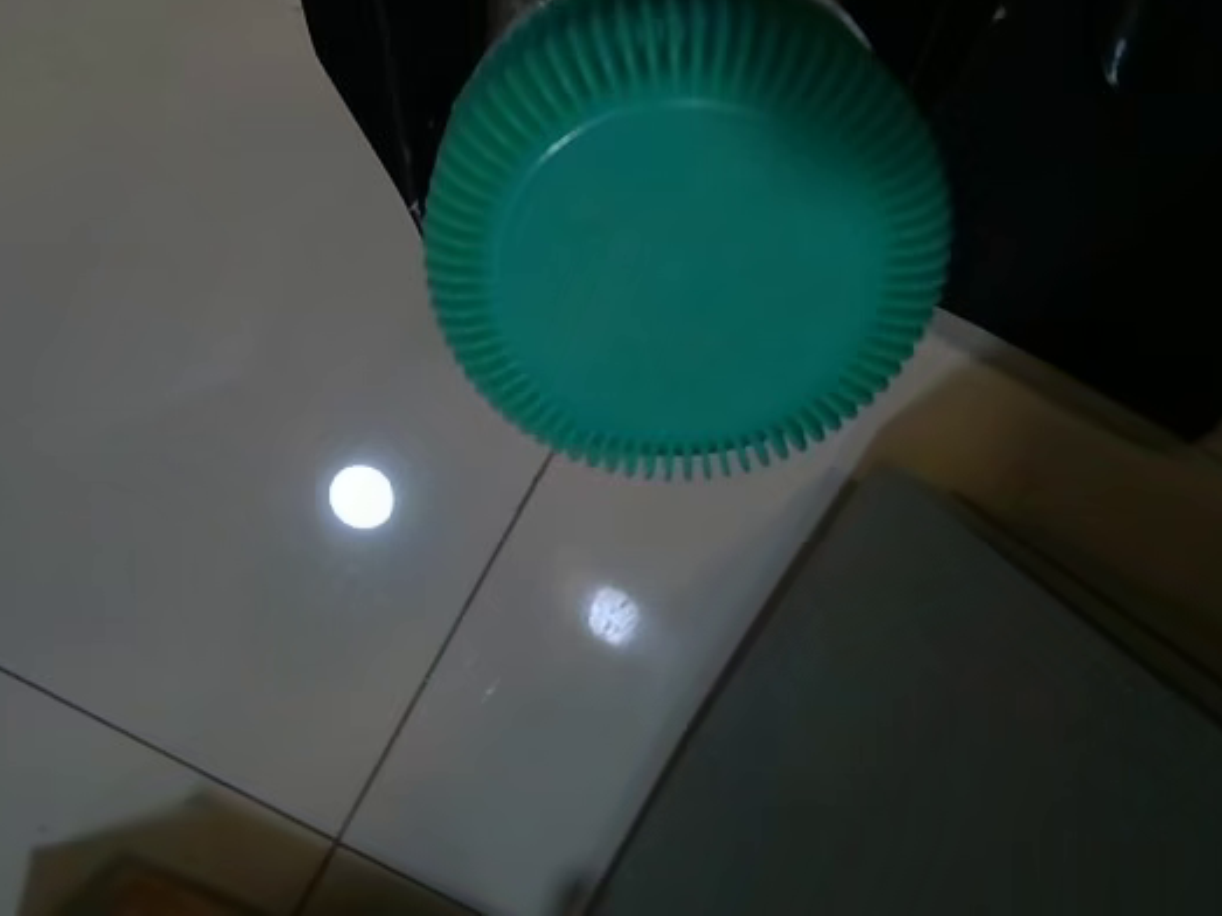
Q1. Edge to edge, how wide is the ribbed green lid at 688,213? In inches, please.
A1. 1.4 in.

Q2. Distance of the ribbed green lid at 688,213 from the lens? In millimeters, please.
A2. 62 mm.

